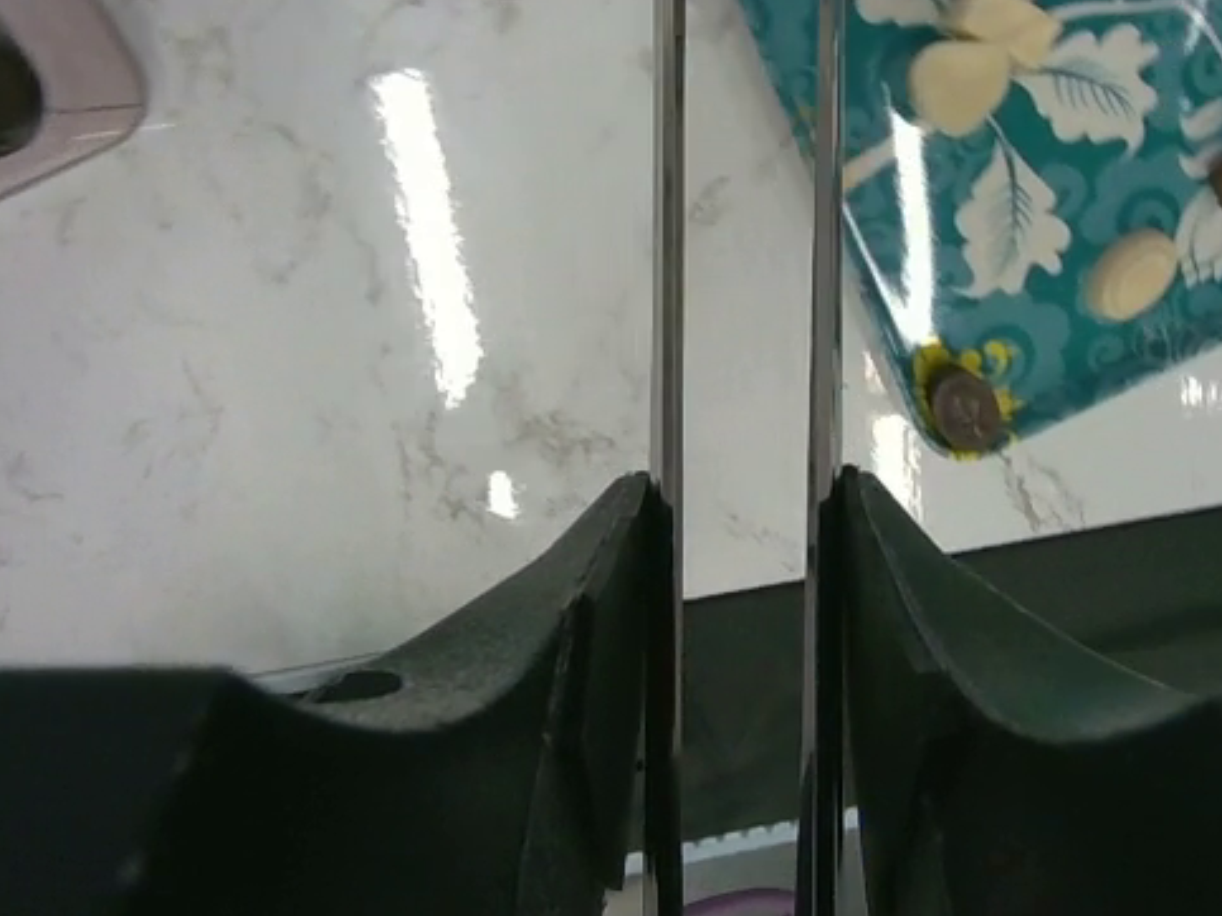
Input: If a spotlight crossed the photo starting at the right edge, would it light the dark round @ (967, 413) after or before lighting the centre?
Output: before
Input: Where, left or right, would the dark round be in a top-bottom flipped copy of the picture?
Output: right
